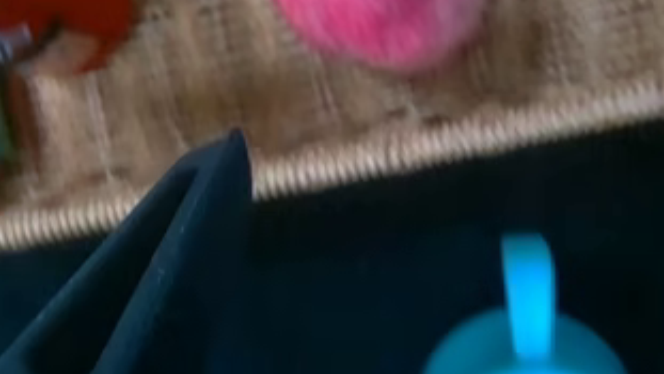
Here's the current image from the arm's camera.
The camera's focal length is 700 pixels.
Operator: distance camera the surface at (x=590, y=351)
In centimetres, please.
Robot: 19.5 centimetres or so.
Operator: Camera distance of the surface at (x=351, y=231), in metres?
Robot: Around 0.265 metres.
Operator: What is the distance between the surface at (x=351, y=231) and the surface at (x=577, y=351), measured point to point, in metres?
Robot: Roughly 0.104 metres in a straight line.
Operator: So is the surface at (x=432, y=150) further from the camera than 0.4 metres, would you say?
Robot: No.
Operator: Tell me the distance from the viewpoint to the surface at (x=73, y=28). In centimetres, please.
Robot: Close to 23.8 centimetres.
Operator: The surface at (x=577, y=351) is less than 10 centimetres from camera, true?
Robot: No.
